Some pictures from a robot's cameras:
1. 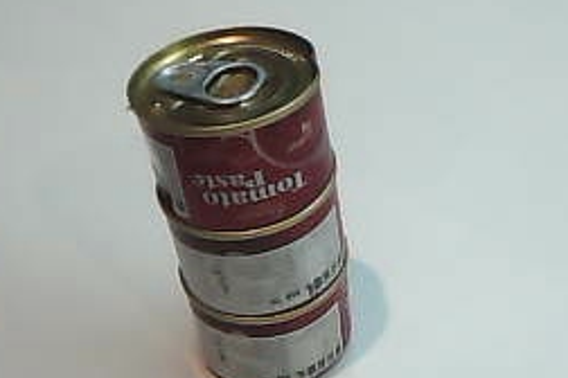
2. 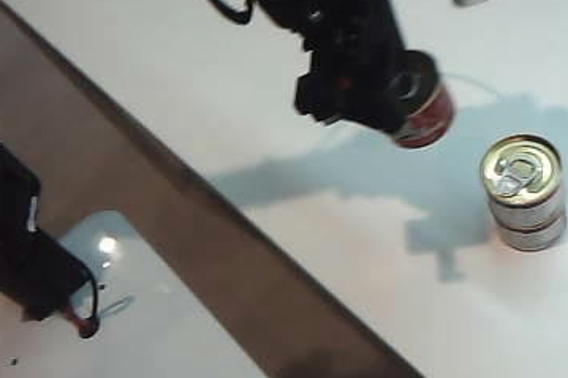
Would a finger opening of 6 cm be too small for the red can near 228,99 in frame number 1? no
